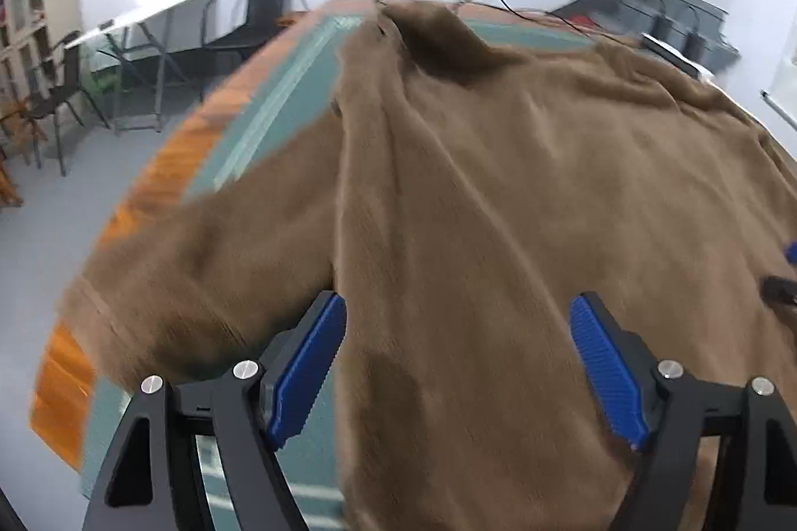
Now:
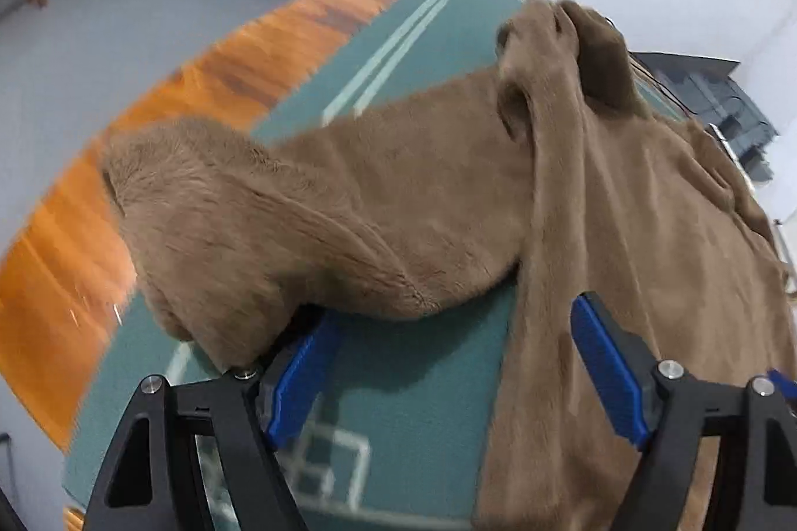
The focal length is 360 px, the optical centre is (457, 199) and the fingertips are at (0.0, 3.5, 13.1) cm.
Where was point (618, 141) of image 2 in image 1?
[490, 99]
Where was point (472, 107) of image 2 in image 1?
[322, 142]
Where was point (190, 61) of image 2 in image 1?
[119, 204]
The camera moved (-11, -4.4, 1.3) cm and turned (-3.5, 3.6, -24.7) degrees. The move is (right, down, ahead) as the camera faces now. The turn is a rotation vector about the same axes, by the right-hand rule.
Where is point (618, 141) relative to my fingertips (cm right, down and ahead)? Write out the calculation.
Same point in image 1: (490, 99)
Lens distortion: too large to triangulate
Depth by eye ≈ 32.3 cm
Right of the camera ≈ 15.6 cm
Down from the camera ≈ -5.6 cm
From the fingertips = (right, down, depth) - fingertips = (15.6, -5.6, 32.3) - (0.0, 3.5, 13.1) = (15.6, -9.1, 19.2) cm
Between the fingers? no
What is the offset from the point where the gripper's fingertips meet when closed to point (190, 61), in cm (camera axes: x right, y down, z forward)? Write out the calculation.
Same point in image 1: (119, 204)
Lens distortion: too large to triangulate
Depth by eye ≈ 17.7 cm
Right of the camera ≈ -17.8 cm
Down from the camera ≈ -9.2 cm
From the fingertips = (right, down, depth) - fingertips = (-17.8, -9.2, 17.7) - (0.0, 3.5, 13.1) = (-17.8, -12.7, 4.6) cm
Between the fingers? no
